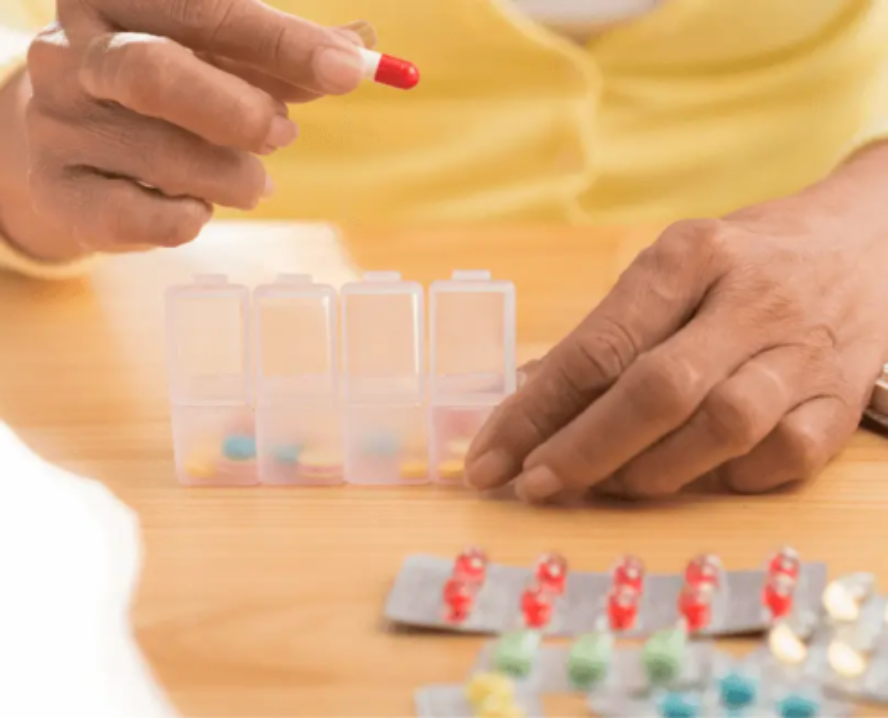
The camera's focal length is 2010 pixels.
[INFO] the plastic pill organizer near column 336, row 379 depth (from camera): 535 millimeters
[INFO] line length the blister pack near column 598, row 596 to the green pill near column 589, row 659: 36 millimeters
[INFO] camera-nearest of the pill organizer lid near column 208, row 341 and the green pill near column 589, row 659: The green pill
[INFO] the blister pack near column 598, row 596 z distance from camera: 463 millimeters
